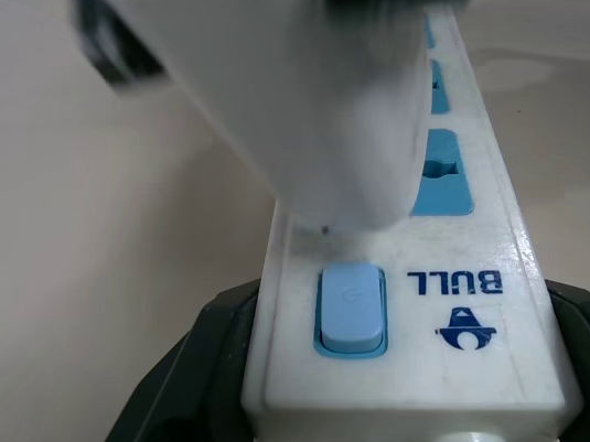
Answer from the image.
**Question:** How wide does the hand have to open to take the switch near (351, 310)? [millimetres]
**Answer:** around 11 millimetres

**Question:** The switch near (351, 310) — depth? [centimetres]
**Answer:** around 7.7 centimetres

